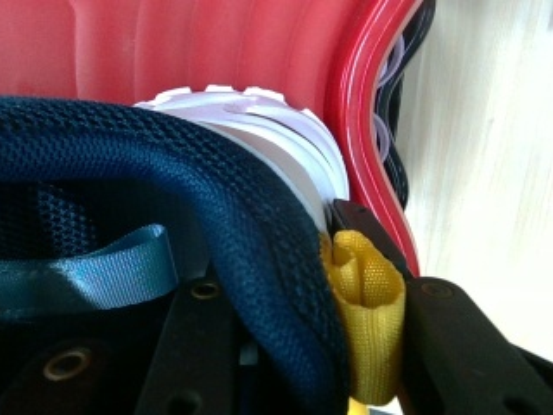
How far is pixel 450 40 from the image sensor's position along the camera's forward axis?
1.311ft

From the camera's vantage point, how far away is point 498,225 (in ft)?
1.416

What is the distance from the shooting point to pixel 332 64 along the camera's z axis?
0.146 meters

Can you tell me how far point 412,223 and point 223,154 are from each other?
420 millimetres

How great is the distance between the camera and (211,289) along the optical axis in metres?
0.076

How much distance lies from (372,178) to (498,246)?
14.18 inches

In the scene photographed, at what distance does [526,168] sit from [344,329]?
43.0cm

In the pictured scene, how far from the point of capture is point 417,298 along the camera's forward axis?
0.072m

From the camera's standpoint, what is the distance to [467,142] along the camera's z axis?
1.377ft

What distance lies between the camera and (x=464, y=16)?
1.283 feet

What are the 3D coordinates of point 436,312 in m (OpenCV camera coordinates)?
(0.029, 0.019, 0.068)

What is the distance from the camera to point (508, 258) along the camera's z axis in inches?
17.20

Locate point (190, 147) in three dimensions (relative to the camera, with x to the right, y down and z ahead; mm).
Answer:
(-17, -12, 74)

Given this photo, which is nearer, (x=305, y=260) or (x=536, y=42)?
(x=305, y=260)

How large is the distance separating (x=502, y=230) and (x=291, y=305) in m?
0.445

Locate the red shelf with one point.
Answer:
(158,52)

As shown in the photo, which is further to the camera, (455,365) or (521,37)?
(521,37)

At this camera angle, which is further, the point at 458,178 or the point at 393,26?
the point at 458,178
